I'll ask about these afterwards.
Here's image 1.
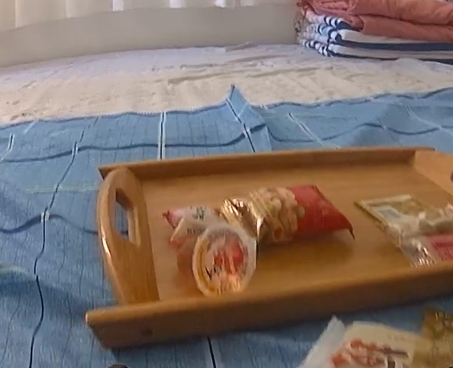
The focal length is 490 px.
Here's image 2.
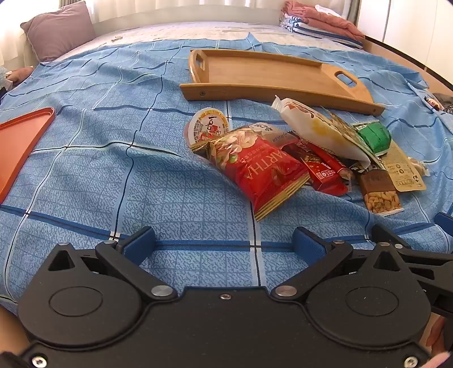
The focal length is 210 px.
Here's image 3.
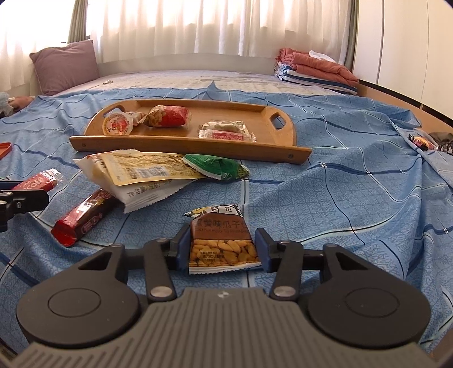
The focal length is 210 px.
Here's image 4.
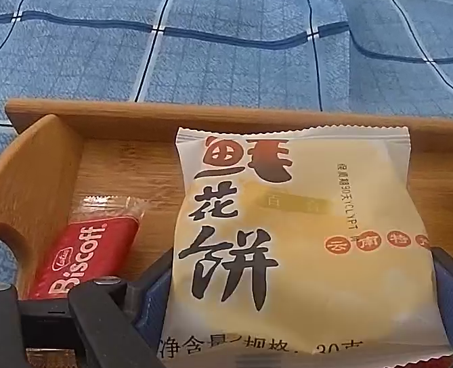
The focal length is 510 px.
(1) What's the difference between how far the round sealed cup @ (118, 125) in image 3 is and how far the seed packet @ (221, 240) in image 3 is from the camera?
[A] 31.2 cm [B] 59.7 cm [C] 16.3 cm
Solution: [C]
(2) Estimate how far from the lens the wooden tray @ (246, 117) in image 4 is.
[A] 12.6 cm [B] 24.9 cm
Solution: [B]
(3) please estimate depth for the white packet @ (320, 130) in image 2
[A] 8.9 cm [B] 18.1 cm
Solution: [B]
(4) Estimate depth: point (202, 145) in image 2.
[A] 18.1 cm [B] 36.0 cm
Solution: [A]
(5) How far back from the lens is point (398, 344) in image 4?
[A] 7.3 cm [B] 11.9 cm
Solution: [B]
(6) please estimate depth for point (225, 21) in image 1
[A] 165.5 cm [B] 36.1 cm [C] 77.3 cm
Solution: [A]
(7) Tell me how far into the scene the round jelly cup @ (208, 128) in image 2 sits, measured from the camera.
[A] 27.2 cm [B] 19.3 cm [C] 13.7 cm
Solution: [B]
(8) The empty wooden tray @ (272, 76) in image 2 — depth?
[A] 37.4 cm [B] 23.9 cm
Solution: [A]
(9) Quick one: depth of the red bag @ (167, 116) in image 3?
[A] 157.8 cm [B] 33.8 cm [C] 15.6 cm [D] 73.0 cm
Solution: [B]
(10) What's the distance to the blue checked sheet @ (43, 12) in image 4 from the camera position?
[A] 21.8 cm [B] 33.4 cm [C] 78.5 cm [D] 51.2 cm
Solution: [B]
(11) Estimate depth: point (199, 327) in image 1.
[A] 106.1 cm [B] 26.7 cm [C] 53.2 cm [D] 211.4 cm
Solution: [B]
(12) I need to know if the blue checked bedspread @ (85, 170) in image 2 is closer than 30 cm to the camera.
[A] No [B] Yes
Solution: [B]
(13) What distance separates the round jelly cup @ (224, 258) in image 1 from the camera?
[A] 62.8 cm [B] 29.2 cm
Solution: [B]
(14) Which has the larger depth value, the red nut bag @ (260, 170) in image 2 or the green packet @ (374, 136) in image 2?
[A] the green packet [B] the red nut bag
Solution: [A]
